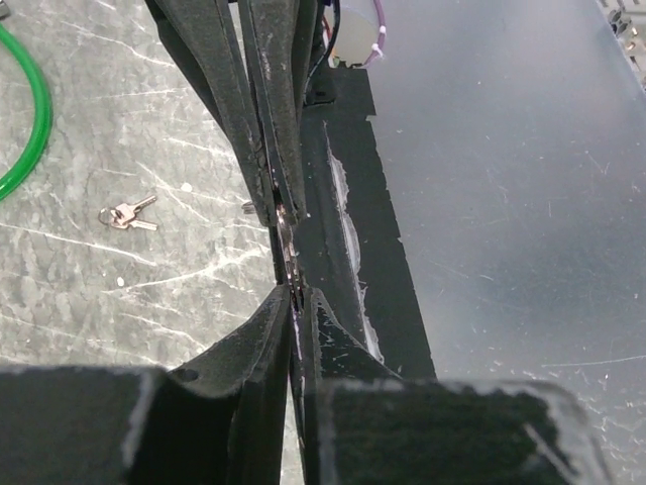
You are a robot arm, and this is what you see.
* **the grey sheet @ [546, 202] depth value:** 47.7 cm
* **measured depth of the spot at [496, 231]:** 45.1 cm
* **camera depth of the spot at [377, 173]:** 45.3 cm
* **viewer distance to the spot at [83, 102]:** 43.3 cm
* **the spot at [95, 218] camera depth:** 39.1 cm
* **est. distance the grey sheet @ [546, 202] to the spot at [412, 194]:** 15.4 cm
